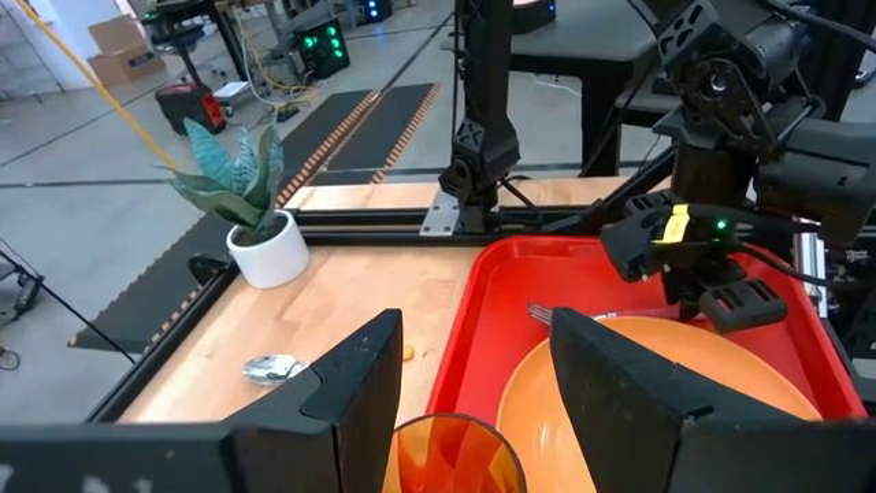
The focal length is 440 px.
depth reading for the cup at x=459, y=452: 259 mm
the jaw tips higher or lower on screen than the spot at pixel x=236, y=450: higher
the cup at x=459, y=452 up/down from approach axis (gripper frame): down 144 mm
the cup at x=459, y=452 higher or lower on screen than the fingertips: lower
